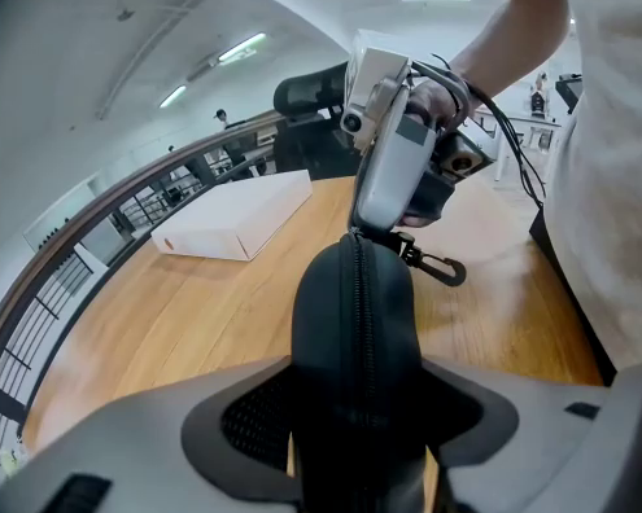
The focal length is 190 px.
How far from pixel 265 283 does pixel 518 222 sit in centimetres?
37.5

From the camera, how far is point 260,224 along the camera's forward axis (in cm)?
30.7

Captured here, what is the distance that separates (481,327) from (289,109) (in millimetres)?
793

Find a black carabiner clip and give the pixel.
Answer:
(441, 268)

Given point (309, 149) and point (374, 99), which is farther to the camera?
point (309, 149)

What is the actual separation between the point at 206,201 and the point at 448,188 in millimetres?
480

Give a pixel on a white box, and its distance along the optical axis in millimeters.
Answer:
(235, 216), 299 millimeters

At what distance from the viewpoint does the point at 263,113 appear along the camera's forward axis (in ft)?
12.559

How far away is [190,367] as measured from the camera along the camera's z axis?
0.180 meters

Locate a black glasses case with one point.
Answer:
(358, 320)

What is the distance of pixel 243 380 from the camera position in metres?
0.075

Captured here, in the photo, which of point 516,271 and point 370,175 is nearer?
point 370,175

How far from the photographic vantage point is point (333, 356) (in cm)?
8.1

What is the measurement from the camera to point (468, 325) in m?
0.135

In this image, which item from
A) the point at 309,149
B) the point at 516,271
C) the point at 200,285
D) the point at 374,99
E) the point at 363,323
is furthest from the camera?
the point at 309,149

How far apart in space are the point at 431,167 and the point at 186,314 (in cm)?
34.3

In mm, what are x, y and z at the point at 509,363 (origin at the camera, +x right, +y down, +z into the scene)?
(142, 84, 98)

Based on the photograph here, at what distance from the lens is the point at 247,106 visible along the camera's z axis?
3779mm

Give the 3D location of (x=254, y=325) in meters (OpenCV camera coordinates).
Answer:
(-0.072, 0.074, 0.203)

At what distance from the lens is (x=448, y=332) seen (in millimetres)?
138
